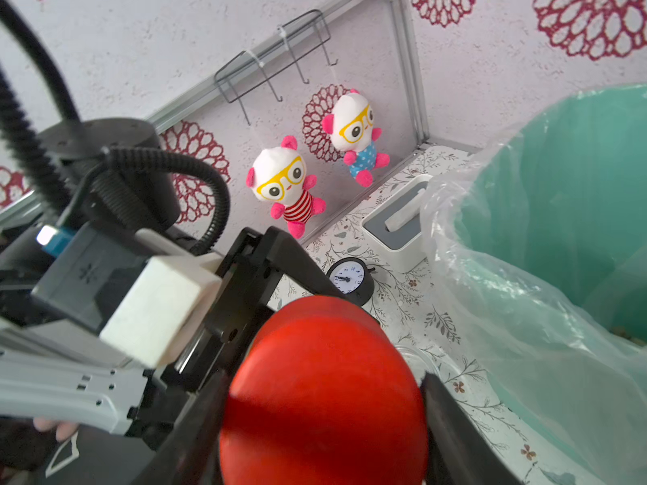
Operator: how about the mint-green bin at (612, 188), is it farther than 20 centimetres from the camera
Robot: yes
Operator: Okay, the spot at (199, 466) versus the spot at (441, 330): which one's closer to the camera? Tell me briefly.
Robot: It's the spot at (199, 466).
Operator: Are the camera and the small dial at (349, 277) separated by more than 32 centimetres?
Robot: yes
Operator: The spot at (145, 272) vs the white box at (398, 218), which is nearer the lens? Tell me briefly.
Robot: The spot at (145, 272).
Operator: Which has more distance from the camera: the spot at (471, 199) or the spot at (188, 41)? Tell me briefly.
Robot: It would be the spot at (188, 41).
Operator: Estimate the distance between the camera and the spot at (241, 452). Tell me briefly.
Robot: That's 7.7 centimetres.
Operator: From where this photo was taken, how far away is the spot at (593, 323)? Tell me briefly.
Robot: 12.6 centimetres from the camera.
